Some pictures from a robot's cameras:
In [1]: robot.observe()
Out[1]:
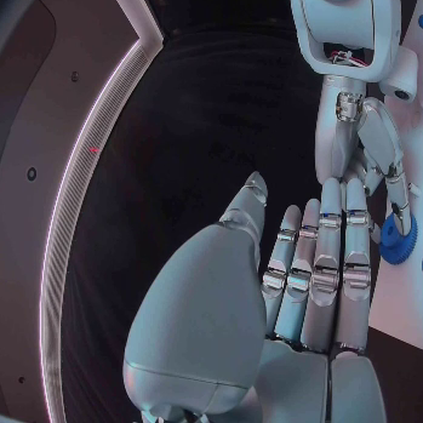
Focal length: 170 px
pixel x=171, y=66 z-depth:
1.13 m
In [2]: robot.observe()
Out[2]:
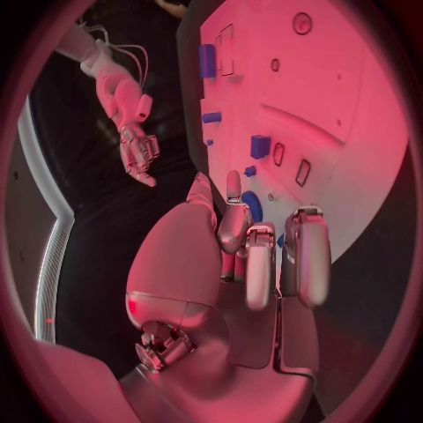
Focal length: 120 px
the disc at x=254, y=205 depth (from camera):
0.21 m
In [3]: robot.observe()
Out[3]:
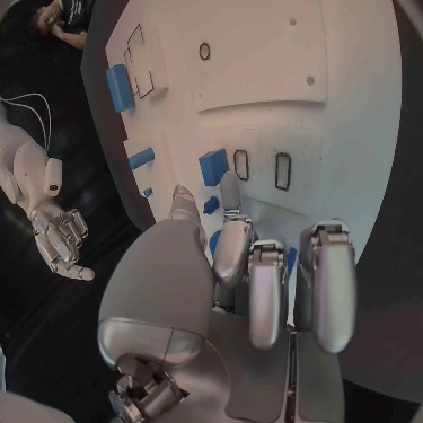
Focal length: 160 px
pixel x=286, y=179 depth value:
0.11 m
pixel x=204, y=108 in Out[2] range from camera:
0.27 m
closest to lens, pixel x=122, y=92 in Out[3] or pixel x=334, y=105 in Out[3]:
pixel x=334, y=105 in Out[3]
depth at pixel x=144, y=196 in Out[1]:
0.82 m
